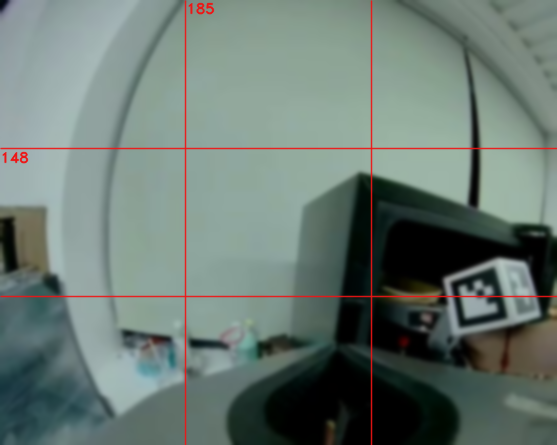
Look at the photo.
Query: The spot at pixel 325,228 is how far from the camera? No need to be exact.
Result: 211 millimeters
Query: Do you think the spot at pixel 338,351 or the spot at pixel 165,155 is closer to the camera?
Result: the spot at pixel 338,351
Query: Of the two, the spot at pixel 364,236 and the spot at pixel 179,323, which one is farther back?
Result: the spot at pixel 179,323
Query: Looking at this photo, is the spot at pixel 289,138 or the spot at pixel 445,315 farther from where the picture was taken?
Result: the spot at pixel 289,138
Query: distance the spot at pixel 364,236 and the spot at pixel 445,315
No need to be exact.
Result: 129 millimeters
